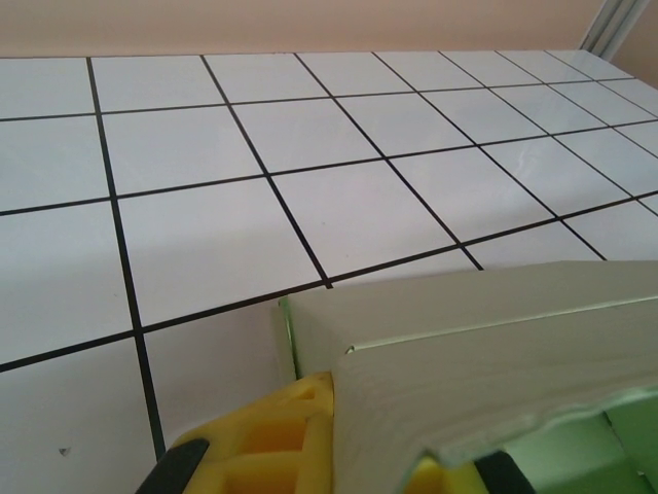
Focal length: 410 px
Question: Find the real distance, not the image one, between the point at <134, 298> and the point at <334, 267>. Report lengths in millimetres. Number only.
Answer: 109

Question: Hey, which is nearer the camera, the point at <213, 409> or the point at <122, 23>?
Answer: point at <213, 409>

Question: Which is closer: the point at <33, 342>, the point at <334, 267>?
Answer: point at <33, 342>

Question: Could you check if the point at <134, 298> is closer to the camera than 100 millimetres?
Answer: no

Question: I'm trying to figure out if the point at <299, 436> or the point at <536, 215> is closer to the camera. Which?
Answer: point at <299, 436>

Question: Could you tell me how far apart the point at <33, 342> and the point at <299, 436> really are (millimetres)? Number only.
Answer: 168

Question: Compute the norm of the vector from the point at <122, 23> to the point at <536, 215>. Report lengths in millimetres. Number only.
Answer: 411

